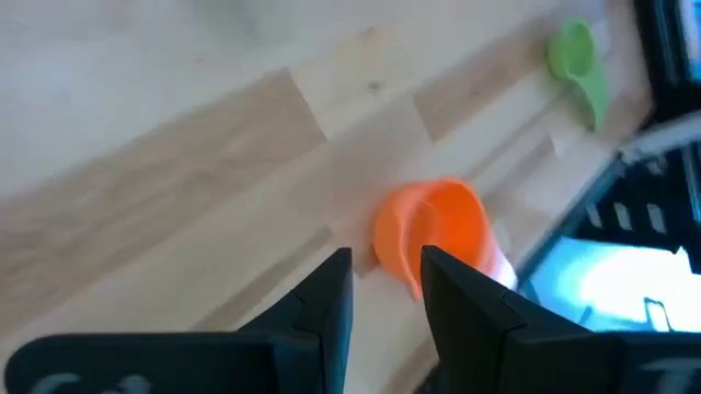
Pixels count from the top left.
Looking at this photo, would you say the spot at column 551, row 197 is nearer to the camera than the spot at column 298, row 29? no
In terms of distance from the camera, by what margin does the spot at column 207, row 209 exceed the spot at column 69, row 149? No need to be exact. The spot at column 207, row 209 is 4cm farther back.
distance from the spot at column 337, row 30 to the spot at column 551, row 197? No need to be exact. That's roughly 32cm.
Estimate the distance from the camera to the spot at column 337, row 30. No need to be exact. I'd say 25cm.
